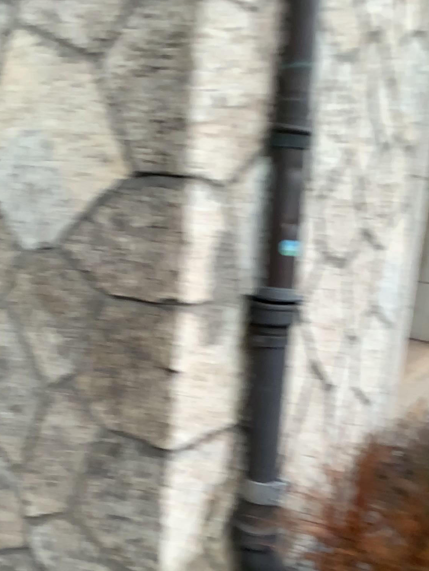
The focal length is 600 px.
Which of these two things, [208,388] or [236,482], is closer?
[208,388]

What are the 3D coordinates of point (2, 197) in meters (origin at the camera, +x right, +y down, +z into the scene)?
(-0.66, -0.27, 1.86)

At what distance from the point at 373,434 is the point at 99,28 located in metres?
2.08

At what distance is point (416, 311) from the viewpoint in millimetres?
4573

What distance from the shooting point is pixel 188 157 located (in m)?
1.45

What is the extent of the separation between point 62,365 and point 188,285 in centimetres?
53

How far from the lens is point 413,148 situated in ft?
8.82

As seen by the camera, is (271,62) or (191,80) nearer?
(191,80)

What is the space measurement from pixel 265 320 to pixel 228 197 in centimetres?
42

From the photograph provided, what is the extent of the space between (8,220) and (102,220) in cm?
40

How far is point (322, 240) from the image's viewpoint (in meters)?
1.97

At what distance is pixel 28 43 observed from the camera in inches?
68.3

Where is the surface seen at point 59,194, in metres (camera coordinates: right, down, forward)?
(-0.44, -0.26, 1.71)

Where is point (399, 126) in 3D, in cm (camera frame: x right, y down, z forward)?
(75, -65, 249)

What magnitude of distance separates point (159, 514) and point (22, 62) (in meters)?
1.33

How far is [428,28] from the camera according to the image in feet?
8.47

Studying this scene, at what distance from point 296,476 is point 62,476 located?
72cm

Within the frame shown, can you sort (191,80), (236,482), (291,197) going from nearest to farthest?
(191,80) < (291,197) < (236,482)

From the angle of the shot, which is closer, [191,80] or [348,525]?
[191,80]

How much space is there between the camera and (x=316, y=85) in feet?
5.37

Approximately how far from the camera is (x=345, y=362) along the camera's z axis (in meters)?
2.36

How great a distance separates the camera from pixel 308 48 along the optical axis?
1.60m

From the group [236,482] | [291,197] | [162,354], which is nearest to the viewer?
[162,354]
